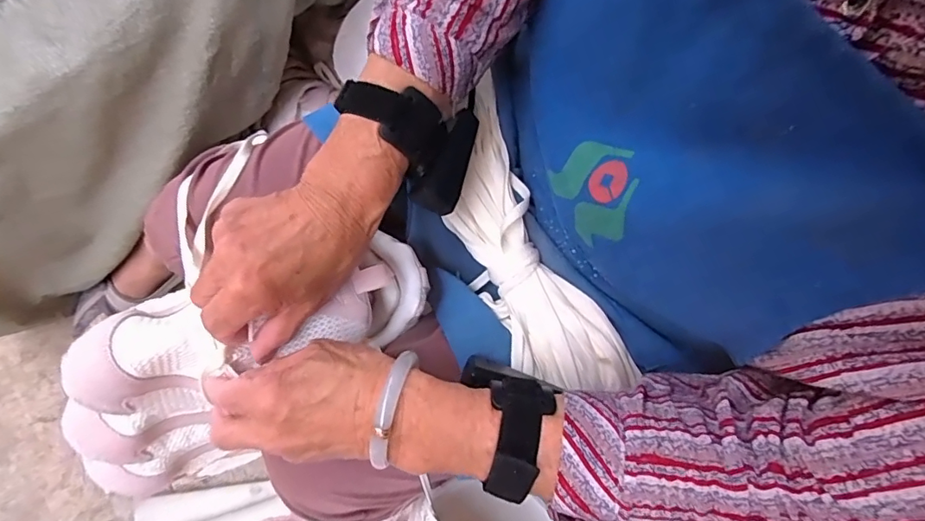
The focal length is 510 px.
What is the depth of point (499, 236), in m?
0.374
